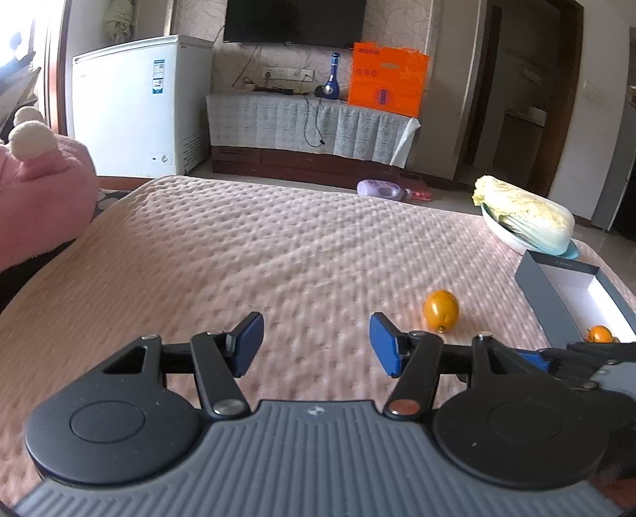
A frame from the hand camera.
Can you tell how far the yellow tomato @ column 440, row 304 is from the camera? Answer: The camera is 235 millimeters from the yellow tomato @ column 440, row 304.
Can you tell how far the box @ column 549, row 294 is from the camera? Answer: The camera is 246 millimeters from the box @ column 549, row 294.
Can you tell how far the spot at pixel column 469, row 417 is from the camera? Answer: The camera is 53 millimeters from the spot at pixel column 469, row 417.
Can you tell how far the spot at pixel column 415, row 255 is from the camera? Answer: The camera is 344 millimeters from the spot at pixel column 415, row 255.
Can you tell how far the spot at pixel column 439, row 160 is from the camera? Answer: The camera is 1997 millimeters from the spot at pixel column 439, row 160.
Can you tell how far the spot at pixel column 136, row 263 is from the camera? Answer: The camera is 261 millimeters from the spot at pixel column 136, row 263.
